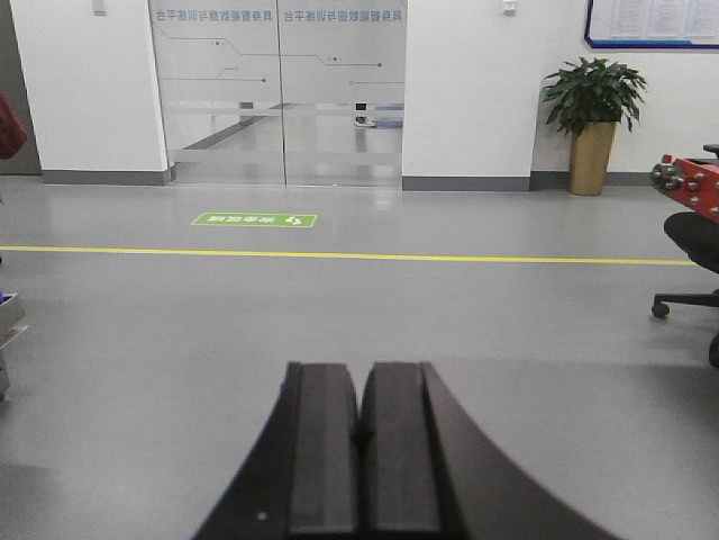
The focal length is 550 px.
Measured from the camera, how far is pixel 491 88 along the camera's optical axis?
4.017 m

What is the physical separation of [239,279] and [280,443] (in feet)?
8.432

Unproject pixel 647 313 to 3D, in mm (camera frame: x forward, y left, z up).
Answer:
(2281, -1168, -244)

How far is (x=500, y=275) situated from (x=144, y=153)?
9.826 ft

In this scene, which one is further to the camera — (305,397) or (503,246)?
(503,246)

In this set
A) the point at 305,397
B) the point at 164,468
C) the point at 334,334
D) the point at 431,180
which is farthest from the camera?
the point at 431,180

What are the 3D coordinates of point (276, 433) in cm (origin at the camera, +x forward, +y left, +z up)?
(10.0, 1.5, -3.3)

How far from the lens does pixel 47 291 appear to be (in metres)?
2.471

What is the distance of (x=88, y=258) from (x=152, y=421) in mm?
1576

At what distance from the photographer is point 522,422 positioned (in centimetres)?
161.4

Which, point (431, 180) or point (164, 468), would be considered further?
point (431, 180)

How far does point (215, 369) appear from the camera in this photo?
1.869 m

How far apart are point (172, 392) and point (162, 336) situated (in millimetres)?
387

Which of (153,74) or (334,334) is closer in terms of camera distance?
(334,334)

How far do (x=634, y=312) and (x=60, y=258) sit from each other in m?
2.745

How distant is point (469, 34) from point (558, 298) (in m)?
2.288

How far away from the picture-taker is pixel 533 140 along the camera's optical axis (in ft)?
13.558

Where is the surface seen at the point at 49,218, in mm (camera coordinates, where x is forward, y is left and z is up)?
(3558, 1979, 221)

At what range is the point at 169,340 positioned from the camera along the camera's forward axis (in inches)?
80.99

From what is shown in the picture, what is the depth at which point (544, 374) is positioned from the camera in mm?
1855

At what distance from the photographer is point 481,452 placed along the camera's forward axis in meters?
0.093

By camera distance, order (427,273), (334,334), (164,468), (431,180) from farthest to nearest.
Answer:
(431,180) > (427,273) > (334,334) > (164,468)

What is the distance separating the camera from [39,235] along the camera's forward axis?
3.216 m
